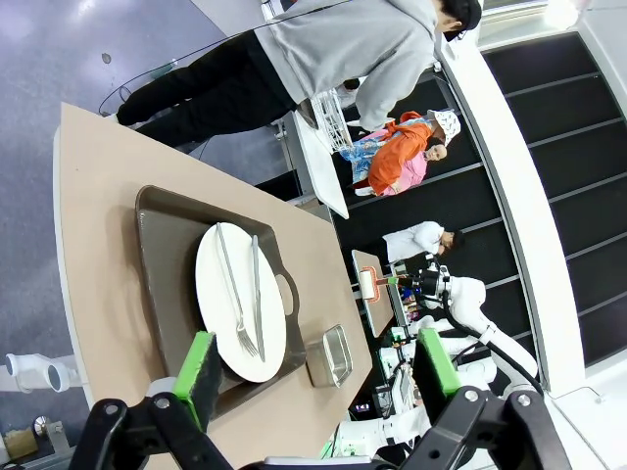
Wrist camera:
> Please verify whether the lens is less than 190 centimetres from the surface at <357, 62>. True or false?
True
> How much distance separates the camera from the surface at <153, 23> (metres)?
Its depth is about 1.984 metres.
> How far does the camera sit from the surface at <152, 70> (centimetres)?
Its depth is about 177.8 centimetres.
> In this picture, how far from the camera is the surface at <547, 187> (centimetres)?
It's 395.7 centimetres away.
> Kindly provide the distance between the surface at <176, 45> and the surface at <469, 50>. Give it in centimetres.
Around 416.2 centimetres, point to point.
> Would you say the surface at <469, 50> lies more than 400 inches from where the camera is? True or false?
False
